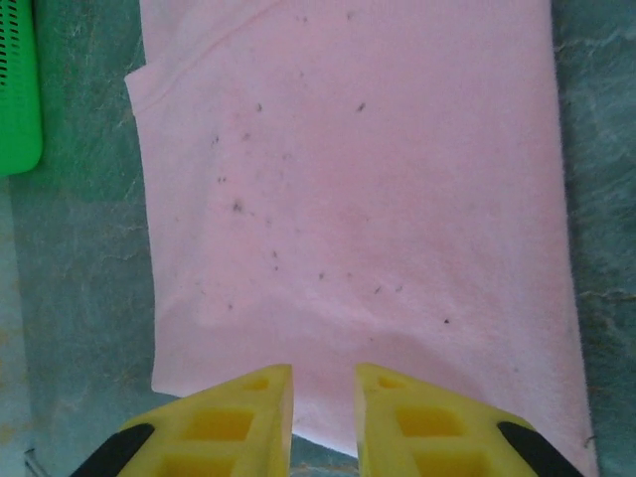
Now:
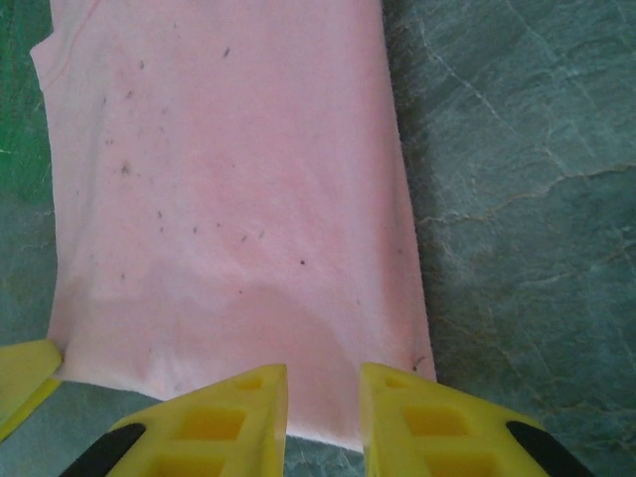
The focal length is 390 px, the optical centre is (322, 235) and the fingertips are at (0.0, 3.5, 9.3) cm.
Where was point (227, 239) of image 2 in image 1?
[357, 289]
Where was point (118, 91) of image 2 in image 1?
[233, 132]
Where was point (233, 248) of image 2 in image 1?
[364, 298]
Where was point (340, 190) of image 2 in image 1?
[497, 262]
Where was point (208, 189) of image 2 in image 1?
[337, 238]
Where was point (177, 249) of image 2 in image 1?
[296, 290]
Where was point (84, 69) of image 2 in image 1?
[191, 103]
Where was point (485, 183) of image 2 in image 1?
out of view
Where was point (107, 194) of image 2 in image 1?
[216, 228]
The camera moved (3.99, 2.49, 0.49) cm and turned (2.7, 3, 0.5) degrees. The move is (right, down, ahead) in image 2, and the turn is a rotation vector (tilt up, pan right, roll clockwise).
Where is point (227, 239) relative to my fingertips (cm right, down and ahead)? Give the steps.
Match in image 1: (357, 289)
Lens distortion: small
Corrected for the turn = (357, 289) rotated by (-2.7, -3, -0.5) degrees = (337, 307)
Parallax in x = 337 − 227 = 110 px
Pixels from centre = 337 − 322 = 15 px
Depth = (focal length × move right − pixels from centre × move ahead) / parallax = (390 × 3.99 − 15 × 0.49) / 110 = (1556.1 − 7.35) / 110 = 1548.75 / 110 = 14.1 cm
Right of the camera = (x − centre x) × depth / focal length = (227 − 322) × 14.1 / 390 = -3.4 cm
Down from the camera = (y − centre y) × depth / focal length = (239 − 235) × 14.1 / 390 = 0.1 cm
Offset = (right, down, depth) − fingertips = (-3.4, 0.1, 14.1) − (0.0, 3.5, 9.3) = (-3.4, -3.4, 4.8) cm
Between the fingers? no
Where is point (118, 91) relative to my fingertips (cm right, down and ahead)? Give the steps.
Match in image 1: (233, 132)
Lens distortion: small
Corrected for the turn = (233, 132) rotated by (-2.7, -3, -0.5) degrees = (212, 151)
Parallax in x = 212 − 118 = 94 px
Pixels from centre = 212 − 322 = -110 px
Depth = (focal length × move right − pixels from centre × move ahead) / parallax = (390 × 3.99 − (-110) × 0.49) / 94 = (1556.1 − (-53.9)) / 94 = 1610 / 94 = 17.1 cm
Right of the camera = (x − centre x) × depth / focal length = (118 − 322) × 17.1 / 390 = -8.9 cm
Down from the camera = (y − centre y) × depth / focal length = (91 − 235) × 17.1 / 390 = -6.3 cm
Offset = (right, down, depth) − fingertips = (-8.9, -6.3, 17.1) − (0.0, 3.5, 9.3) = (-8.9, -9.8, 7.8) cm
Between the fingers? no
